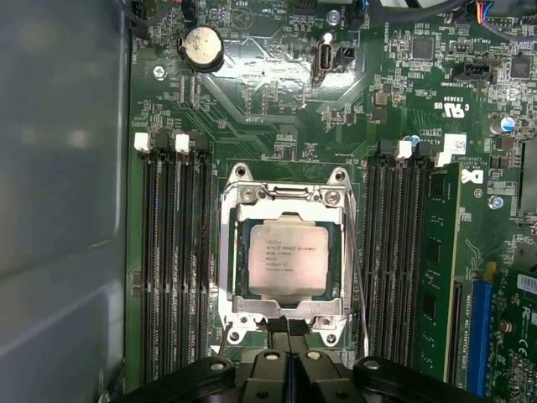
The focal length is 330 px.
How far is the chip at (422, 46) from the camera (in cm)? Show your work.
True span ≈ 1.2 cm
Opposite edges: (422, 59), (423, 38)
Span in the image = sqrt((423 - 422)^2 + (59 - 38)^2) = 21 px
Distance from the camera = focal length * true span / span in the image = 330 * 1.2 / 21 = 18.9 cm
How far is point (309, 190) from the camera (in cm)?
18.5
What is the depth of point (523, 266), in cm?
16.9
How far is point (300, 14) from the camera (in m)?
0.186
